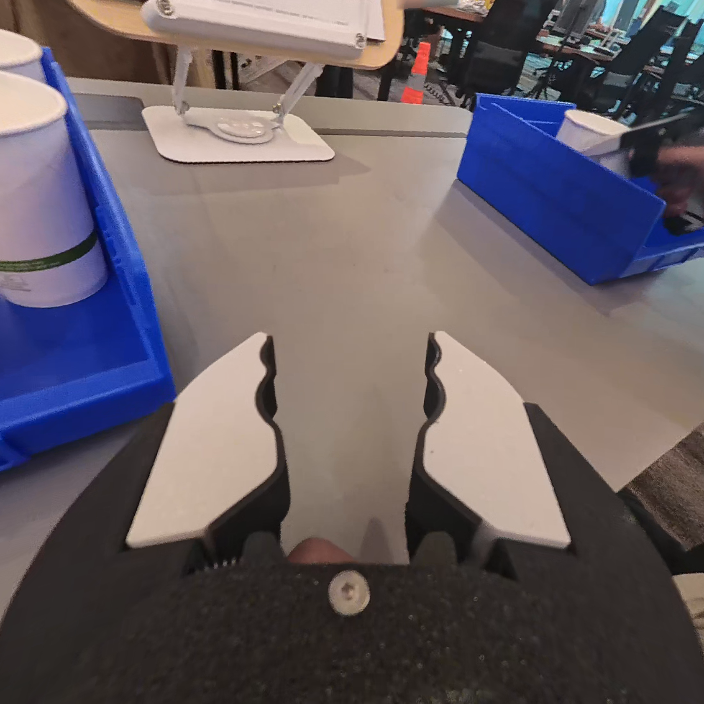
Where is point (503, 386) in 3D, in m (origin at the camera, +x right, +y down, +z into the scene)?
(0.043, 0.010, 0.095)

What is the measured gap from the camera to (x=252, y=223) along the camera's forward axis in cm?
34.4

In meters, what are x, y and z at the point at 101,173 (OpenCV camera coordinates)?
(-0.121, -0.086, 0.166)

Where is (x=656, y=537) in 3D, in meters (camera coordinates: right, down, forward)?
(0.335, 0.203, 0.361)

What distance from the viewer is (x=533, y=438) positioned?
0.258 ft

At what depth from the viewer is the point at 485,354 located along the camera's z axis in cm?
28.3

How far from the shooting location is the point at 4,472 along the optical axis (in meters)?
0.166

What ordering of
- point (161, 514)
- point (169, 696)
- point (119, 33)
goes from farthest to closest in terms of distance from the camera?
1. point (119, 33)
2. point (161, 514)
3. point (169, 696)

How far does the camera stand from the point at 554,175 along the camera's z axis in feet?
1.236

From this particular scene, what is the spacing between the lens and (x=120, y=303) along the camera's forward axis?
24.5 cm

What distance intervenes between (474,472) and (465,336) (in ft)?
0.775

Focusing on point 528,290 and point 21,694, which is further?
point 528,290

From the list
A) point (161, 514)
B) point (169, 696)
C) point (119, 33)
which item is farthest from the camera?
point (119, 33)

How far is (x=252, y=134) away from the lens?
0.455 metres

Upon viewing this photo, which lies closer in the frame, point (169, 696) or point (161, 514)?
point (169, 696)

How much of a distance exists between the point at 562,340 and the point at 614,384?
0.055 metres

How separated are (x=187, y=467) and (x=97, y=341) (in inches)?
7.89

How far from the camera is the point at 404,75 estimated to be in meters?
4.203

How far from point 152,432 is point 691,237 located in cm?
62.2

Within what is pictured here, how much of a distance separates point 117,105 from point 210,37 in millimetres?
244

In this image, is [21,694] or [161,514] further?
[161,514]

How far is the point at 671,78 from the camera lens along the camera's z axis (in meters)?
1.903

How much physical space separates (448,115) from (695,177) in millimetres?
540
